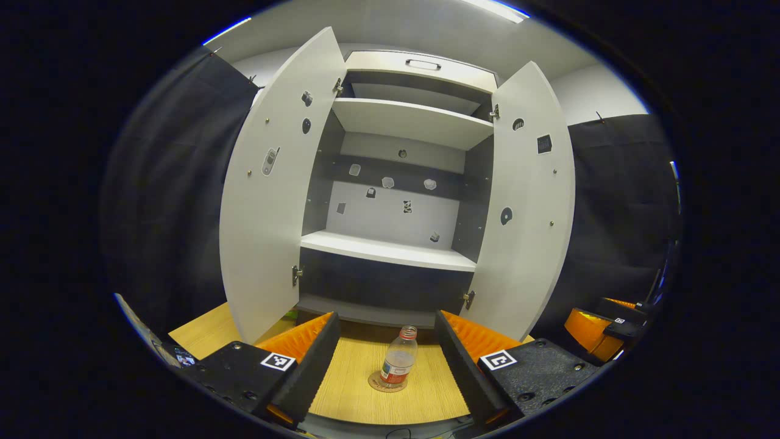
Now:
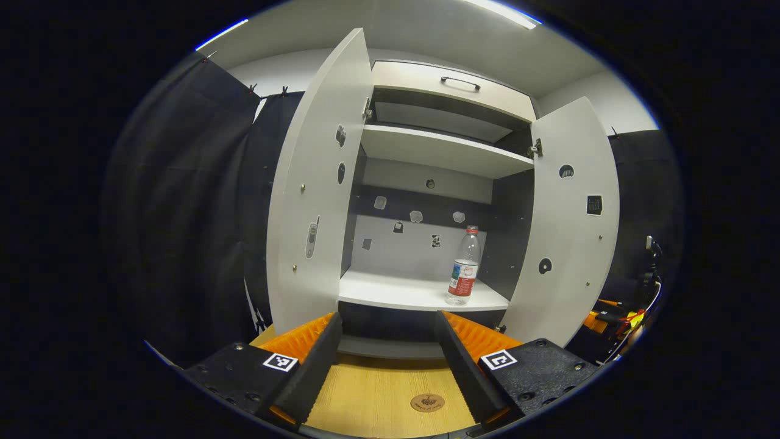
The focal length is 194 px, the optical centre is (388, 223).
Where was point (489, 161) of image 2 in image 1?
[453, 128]
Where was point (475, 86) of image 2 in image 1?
[437, 65]
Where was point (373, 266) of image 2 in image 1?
[346, 229]
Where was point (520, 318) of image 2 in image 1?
[488, 278]
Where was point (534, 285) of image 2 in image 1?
[498, 238]
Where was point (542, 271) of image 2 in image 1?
[504, 221]
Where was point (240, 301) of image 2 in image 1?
hidden
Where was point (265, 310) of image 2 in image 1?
hidden
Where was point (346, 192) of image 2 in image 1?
[312, 146]
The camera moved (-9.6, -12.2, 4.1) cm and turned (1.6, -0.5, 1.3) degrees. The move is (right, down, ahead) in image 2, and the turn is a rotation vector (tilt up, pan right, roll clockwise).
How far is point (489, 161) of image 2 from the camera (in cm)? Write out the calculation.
In image 1: (453, 128)
Lens distortion: too large to triangulate
Depth by eye ~ 48.2 cm
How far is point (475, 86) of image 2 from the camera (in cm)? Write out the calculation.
In image 1: (437, 65)
Lens distortion: too large to triangulate
Depth by eye ~ 36.7 cm
